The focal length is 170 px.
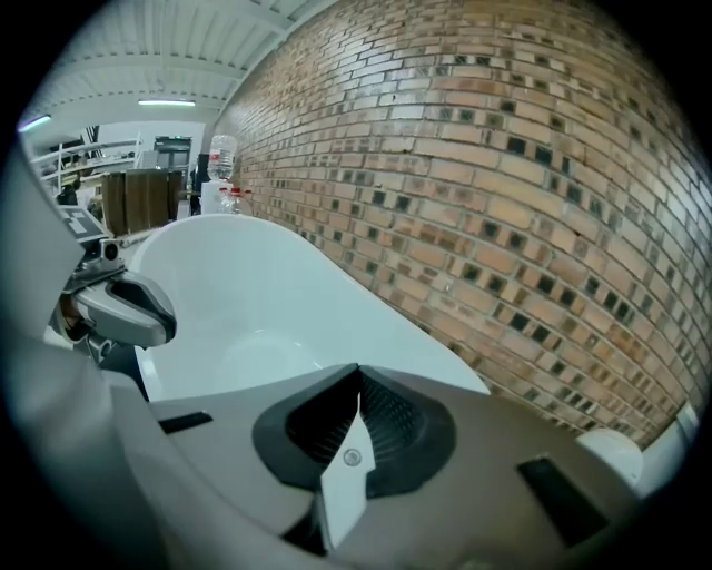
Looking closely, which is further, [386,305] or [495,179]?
[386,305]

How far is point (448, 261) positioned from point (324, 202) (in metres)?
0.557

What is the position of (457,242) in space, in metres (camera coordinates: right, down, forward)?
(0.277, -0.109, 0.411)

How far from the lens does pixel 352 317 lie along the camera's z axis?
0.622m

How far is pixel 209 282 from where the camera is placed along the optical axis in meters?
0.637

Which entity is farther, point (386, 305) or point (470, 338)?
point (386, 305)

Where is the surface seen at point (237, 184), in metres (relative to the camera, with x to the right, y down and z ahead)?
(-1.270, -1.043, 1.417)

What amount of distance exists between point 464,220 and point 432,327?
1.105ft

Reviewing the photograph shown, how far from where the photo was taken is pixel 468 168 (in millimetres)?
342

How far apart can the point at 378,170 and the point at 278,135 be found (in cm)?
86.8

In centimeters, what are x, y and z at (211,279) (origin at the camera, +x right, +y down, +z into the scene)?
(-68.0, -0.9, 64.5)

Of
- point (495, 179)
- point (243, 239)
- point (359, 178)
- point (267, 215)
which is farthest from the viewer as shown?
point (267, 215)

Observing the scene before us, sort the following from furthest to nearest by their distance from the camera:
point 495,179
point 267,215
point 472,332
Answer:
point 267,215 → point 472,332 → point 495,179

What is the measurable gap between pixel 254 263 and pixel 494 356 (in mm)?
1052

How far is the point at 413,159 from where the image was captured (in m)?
0.425

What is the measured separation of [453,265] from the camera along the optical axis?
0.432 meters

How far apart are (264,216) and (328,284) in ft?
2.761

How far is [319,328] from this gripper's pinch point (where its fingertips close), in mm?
639

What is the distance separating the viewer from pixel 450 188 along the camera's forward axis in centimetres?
38.8

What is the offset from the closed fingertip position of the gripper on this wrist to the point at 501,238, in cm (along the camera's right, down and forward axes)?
(37.3, -16.2, 23.2)

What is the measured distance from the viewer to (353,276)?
2.206 feet

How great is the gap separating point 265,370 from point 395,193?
87.1cm

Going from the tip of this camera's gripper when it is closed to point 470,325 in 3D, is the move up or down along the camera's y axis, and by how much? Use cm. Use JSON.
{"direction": "down", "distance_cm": 7.6}

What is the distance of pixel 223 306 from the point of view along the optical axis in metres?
0.694

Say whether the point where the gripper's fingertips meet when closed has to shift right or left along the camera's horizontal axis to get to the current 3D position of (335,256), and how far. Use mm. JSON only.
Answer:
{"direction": "left", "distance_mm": 83}

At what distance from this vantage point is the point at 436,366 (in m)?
0.442

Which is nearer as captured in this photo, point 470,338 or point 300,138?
point 470,338
